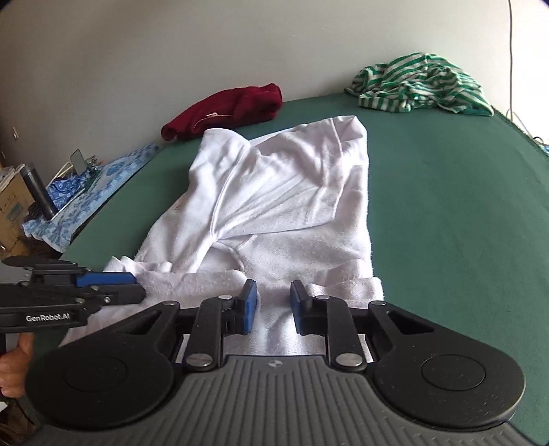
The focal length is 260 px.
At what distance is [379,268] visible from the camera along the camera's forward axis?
174 mm

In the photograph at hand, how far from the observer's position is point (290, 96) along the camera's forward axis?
0.610m

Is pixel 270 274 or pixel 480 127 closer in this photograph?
pixel 270 274

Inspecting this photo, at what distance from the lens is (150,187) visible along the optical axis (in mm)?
413

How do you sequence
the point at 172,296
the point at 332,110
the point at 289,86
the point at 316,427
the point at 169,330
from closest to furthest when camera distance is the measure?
1. the point at 316,427
2. the point at 169,330
3. the point at 172,296
4. the point at 332,110
5. the point at 289,86

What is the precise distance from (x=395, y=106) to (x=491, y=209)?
0.299 metres

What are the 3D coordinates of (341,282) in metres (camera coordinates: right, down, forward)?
(0.037, 0.033, 0.142)

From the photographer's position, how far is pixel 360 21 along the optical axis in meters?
0.434

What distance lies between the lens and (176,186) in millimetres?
380

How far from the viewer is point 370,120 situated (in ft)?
1.273

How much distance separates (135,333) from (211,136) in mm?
342

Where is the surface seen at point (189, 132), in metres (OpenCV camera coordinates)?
(-0.201, -0.212, 0.536)

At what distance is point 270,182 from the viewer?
271 mm

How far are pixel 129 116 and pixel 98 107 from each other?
0.175m

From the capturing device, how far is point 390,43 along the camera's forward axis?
451 millimetres

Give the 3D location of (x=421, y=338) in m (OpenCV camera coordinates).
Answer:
(0.042, 0.033, 0.060)

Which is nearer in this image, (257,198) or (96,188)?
(257,198)

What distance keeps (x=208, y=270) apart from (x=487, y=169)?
317mm

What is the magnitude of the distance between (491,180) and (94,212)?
2.602 ft

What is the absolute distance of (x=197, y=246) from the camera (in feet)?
0.709

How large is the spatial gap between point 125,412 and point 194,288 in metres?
0.129

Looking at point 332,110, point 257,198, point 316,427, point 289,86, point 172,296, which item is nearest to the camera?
point 316,427

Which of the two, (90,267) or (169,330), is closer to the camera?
(169,330)
